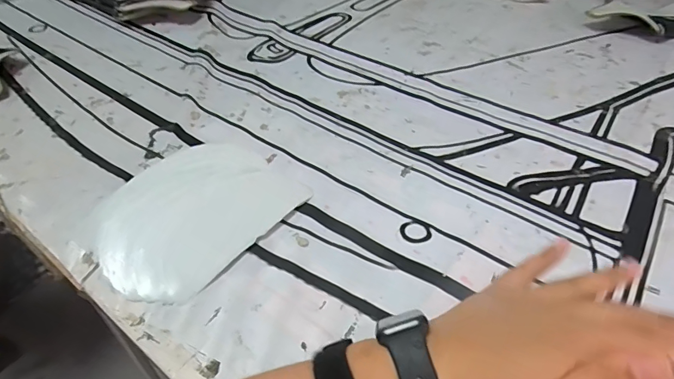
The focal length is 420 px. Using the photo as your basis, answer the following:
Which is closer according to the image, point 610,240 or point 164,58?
point 610,240

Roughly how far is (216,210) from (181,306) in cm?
9.4

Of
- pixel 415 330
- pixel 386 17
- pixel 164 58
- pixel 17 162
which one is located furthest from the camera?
pixel 386 17

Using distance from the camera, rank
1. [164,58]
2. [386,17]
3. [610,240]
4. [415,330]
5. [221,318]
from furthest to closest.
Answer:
[386,17]
[164,58]
[610,240]
[221,318]
[415,330]

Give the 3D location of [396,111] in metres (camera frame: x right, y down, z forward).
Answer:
(0.080, -0.105, 0.562)

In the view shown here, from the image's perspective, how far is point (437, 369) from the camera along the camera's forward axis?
224mm

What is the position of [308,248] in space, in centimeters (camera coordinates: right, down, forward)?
(-2.7, 5.6, 39.5)

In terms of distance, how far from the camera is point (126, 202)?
409mm

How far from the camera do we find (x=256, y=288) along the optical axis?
1.182ft

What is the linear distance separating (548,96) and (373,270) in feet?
1.290

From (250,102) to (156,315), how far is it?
1.026 ft

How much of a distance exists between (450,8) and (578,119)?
0.372 m

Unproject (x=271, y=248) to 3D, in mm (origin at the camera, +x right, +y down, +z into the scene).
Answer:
(-61, 54, 389)

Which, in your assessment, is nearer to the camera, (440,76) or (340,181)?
(340,181)

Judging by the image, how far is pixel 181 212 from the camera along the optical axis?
396 mm

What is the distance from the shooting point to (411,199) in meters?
0.448

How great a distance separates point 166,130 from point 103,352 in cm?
103.1

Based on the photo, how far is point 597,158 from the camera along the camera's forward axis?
49.1 centimetres

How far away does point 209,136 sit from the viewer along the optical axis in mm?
507

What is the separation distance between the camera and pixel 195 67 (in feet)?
2.068

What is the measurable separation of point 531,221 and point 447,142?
145mm

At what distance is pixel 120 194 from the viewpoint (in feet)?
1.398

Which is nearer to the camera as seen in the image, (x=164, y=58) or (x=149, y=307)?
(x=149, y=307)
